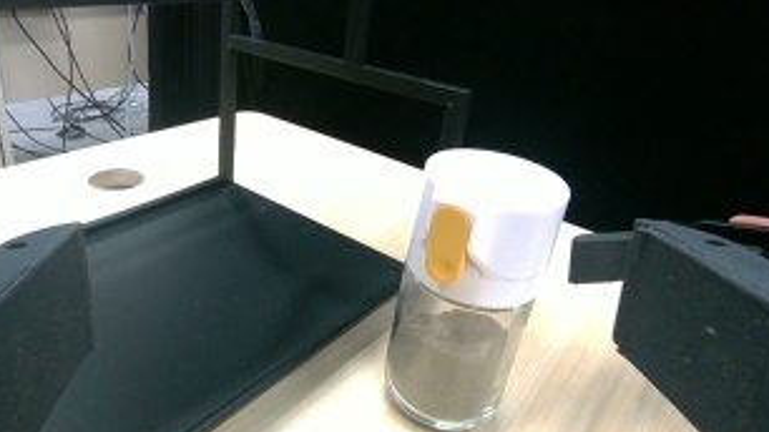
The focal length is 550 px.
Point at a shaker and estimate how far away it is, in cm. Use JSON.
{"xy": [496, 197], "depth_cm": 20.4}
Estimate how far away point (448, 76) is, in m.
1.151
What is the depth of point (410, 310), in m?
0.245
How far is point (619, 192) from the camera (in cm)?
98.7
